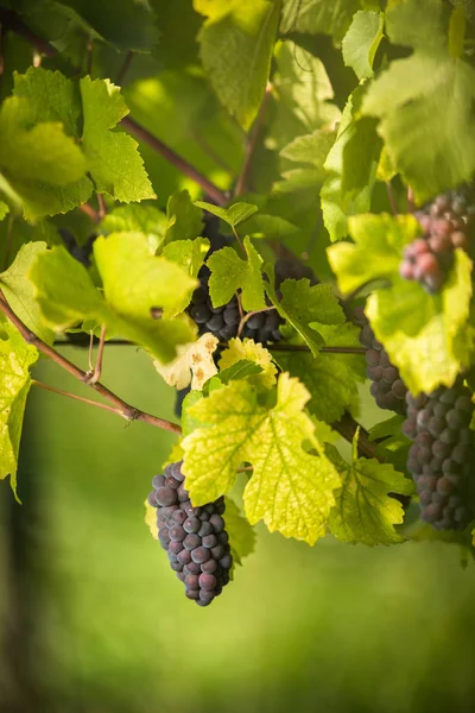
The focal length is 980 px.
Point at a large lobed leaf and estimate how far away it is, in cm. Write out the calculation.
Location: (268, 454)
Endpoints: (201, 399), (325, 521)
Span in pixels = √((325 − 201)² + (521 − 399)²) = 174 px
True span ≈ 12.5 cm
Distance = focal length × true span / span in pixels = 980 × 12.5 / 174 = 70.4 cm
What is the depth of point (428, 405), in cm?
70.8
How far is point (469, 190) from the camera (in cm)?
66.6
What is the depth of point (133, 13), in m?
0.92
